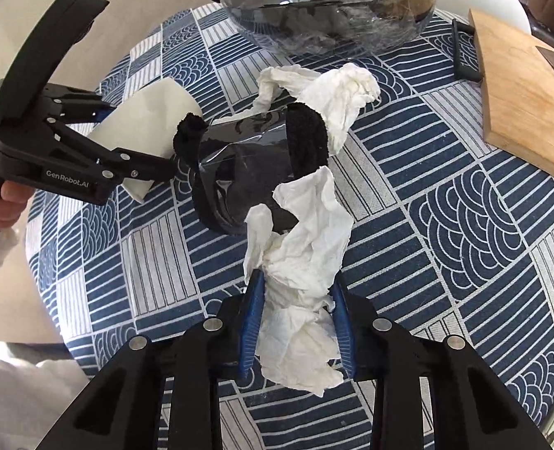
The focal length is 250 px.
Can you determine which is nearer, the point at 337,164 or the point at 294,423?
the point at 294,423

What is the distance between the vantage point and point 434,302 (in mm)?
123

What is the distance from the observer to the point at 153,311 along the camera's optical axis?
0.173 metres

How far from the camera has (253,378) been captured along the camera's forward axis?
14.0 cm

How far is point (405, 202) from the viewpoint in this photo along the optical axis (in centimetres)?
14.6

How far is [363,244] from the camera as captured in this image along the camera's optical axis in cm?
14.6

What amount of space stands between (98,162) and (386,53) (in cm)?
25.5

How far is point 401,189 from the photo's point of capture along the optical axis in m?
0.149

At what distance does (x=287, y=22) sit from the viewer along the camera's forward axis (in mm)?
160

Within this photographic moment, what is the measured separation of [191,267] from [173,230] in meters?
0.036

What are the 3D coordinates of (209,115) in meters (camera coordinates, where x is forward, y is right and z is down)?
(0.218, -0.065, -0.102)

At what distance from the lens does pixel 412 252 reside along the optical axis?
0.136m

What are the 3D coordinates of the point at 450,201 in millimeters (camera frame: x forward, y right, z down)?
(137, 112, -14)

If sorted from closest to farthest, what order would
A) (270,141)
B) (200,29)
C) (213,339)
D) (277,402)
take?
(213,339), (270,141), (277,402), (200,29)

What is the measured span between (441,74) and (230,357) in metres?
0.259

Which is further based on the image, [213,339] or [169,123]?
[169,123]

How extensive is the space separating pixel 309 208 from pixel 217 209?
0.169ft

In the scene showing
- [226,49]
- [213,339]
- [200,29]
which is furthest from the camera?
[200,29]

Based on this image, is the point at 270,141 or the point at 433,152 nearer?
the point at 270,141

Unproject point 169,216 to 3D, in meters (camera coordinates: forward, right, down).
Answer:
(0.195, -0.088, -0.006)

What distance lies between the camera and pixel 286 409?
12.8 centimetres

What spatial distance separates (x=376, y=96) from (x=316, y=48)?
0.085 metres

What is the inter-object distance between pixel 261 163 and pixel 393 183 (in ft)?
0.301
